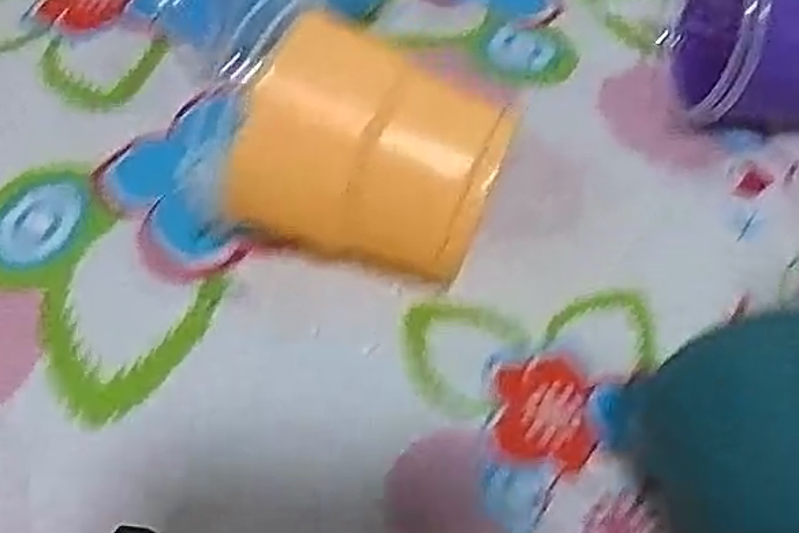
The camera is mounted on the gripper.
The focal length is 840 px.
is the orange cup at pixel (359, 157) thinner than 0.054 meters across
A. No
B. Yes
A
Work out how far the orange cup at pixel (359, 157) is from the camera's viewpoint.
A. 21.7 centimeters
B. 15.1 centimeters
A
